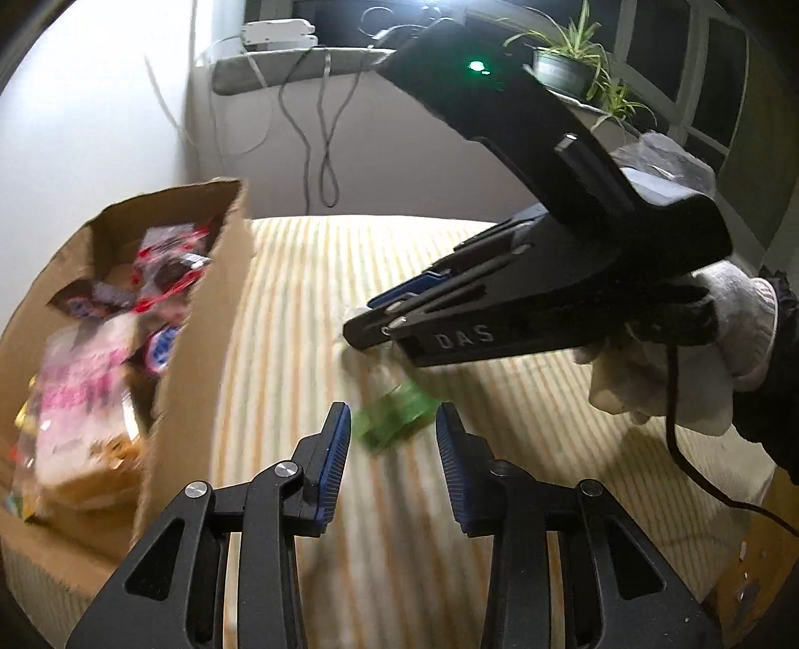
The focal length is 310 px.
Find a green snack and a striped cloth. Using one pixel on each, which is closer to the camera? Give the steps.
Green snack: at (392, 418), depth ≈ 14.8 cm
Striped cloth: at (392, 575), depth ≈ 9.9 cm
Comparison: 9.9 < 14.8
Closer to the camera: striped cloth
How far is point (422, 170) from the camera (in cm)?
55.0
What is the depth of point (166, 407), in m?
0.077
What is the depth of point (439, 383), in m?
0.170
